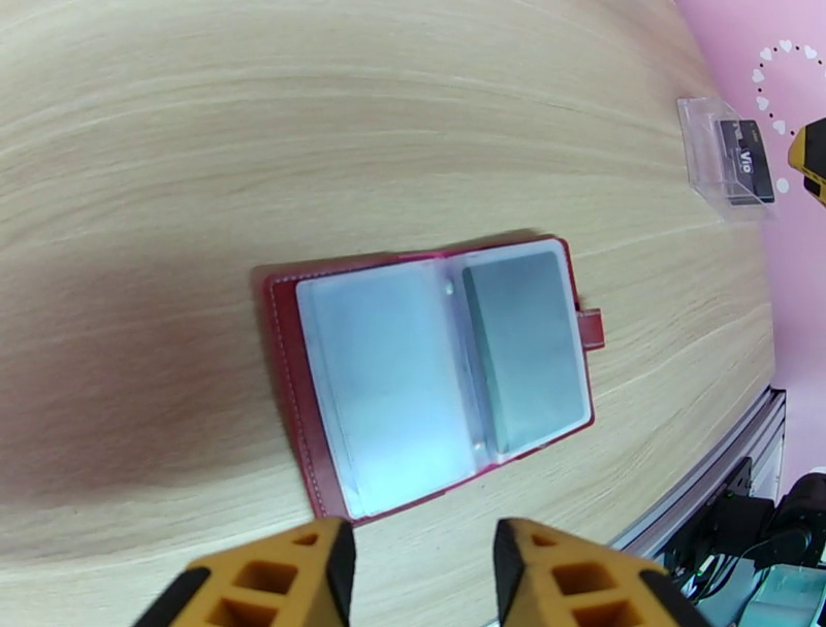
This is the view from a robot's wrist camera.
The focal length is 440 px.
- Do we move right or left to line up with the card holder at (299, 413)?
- Left
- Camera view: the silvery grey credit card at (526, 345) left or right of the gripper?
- Right
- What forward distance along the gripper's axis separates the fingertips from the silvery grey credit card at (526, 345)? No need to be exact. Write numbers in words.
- Eleven centimetres
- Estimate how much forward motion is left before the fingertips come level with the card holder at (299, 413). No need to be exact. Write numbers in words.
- Six centimetres
